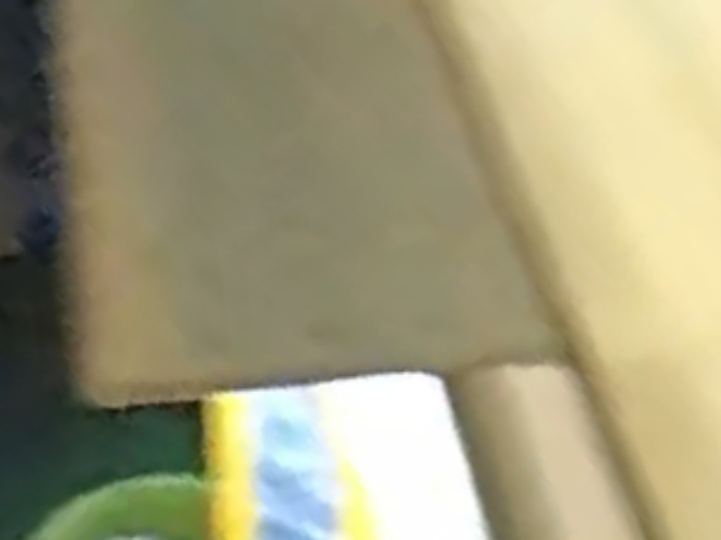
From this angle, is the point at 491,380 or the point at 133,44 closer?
the point at 491,380

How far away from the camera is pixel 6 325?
7.317 feet

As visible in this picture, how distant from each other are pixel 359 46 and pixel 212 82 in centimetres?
9.3

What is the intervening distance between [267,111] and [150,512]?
83.6 centimetres

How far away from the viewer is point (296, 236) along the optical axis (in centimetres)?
94.6

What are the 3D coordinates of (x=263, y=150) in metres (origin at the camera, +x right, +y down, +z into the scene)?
(-0.052, -0.065, 0.971)

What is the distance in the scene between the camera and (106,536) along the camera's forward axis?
5.653ft

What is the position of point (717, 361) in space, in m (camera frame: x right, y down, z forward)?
(0.118, 0.030, 0.584)

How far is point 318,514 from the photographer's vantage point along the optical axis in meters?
1.167

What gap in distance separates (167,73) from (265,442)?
1.042 ft

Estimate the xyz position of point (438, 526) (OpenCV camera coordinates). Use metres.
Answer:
(0.048, 0.158, 1.090)

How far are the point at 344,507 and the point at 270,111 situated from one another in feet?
0.959

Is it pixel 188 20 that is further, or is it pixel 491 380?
pixel 188 20

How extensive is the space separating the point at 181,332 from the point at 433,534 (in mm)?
286

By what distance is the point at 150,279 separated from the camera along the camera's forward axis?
0.880 meters

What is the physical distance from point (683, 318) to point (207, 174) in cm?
40.6

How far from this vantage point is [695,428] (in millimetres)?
570

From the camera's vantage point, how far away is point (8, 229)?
7.604ft

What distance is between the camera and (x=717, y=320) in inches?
23.45

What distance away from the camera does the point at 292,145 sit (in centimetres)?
98.0
